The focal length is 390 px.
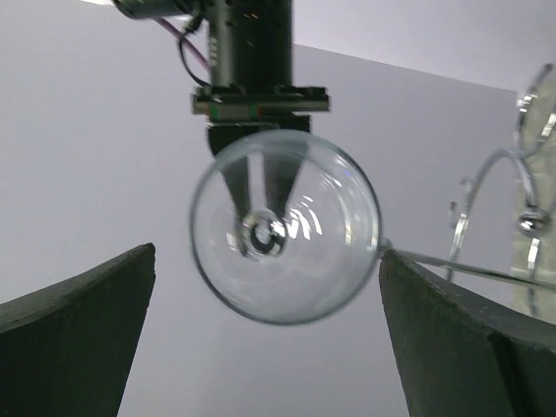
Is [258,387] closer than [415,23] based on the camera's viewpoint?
Yes

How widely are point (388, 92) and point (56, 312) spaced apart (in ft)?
2.520

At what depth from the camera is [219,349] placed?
0.595 metres

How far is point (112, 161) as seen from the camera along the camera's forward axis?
26.47 inches

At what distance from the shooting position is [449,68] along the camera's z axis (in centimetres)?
74.5

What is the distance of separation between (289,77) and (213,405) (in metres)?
0.508

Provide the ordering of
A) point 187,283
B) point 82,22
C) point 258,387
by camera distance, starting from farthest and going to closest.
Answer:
point 82,22
point 187,283
point 258,387

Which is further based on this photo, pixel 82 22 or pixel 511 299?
pixel 82 22

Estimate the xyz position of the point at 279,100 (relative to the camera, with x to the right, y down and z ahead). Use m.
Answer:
(0.001, -0.062, 0.222)

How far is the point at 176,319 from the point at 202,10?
47.1 cm

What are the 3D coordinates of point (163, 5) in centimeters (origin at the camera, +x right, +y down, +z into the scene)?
(-7.5, -13.3, 25.3)

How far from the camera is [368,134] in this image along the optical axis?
0.730 metres

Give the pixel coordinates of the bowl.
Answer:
(283,227)

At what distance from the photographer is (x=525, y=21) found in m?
0.614

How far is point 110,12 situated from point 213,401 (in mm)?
746

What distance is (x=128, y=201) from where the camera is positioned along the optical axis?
0.653 meters

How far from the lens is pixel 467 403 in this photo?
3.08 inches

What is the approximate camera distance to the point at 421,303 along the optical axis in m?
0.105
